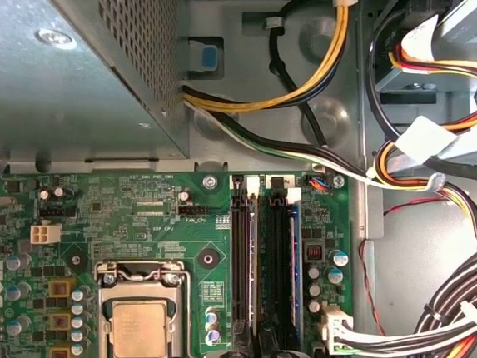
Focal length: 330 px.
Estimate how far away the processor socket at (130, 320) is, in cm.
18.2
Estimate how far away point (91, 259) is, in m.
0.187
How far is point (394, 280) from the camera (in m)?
0.203
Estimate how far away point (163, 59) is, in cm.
12.9
